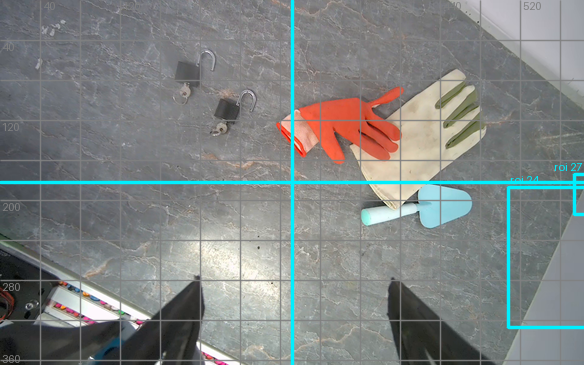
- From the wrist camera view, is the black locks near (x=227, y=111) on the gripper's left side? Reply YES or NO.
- YES
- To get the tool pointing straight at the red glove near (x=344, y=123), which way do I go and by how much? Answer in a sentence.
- Centering the claw on the red glove near (x=344, y=123) means moving it 8.3 cm to the right and 1.0 cm up.
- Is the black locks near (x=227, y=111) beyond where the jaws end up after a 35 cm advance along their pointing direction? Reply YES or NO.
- NO
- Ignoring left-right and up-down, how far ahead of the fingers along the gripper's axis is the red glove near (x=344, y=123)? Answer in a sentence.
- In the gripper's forward direction, the gap from the tips to the red glove near (x=344, y=123) measures 26.6 cm.
